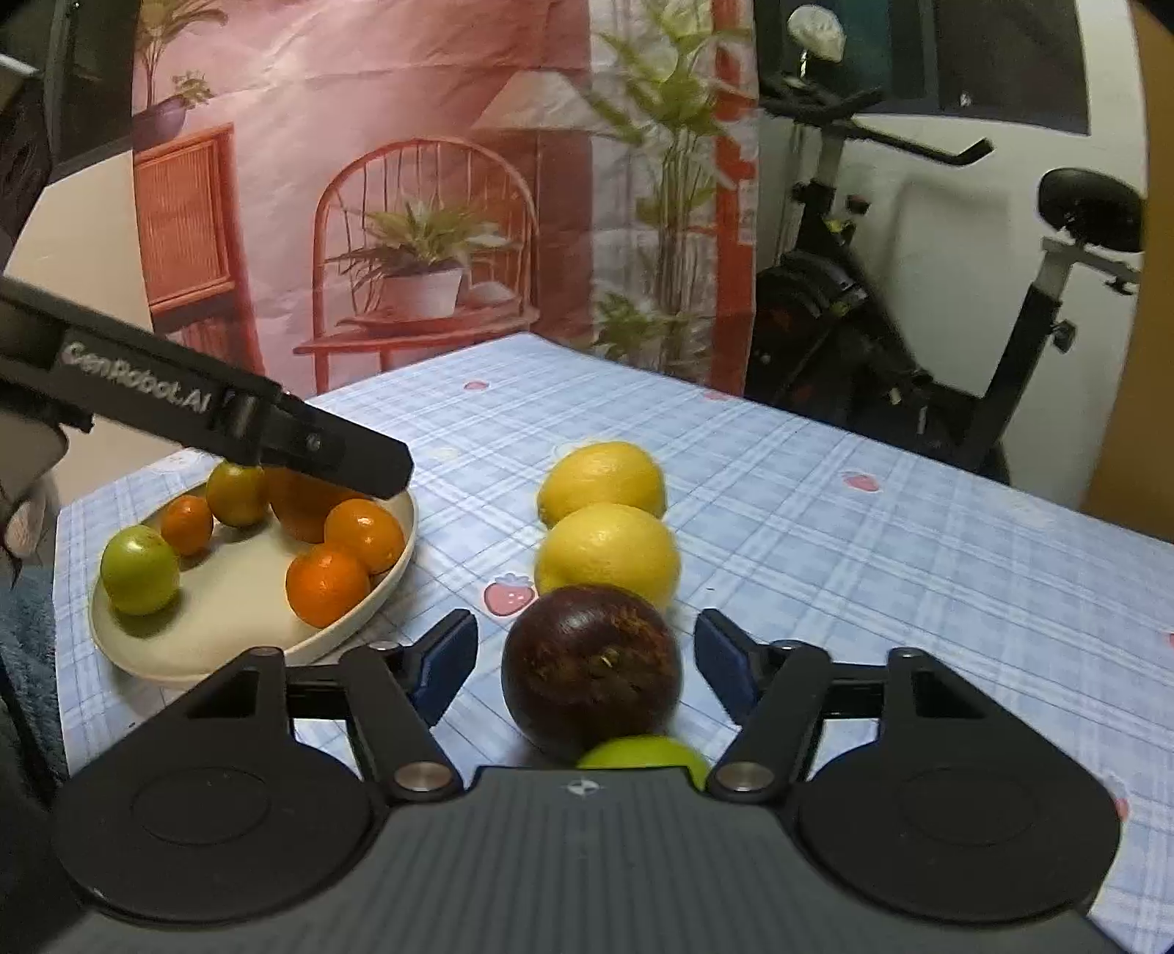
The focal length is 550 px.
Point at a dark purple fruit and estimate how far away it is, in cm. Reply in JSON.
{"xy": [588, 657], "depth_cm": 12.7}
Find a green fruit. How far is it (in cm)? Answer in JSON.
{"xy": [140, 564], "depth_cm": 20.6}
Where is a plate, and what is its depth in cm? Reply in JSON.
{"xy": [230, 607], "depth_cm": 23.0}
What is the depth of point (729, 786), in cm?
5.4
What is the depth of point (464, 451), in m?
0.41
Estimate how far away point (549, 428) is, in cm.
44.2
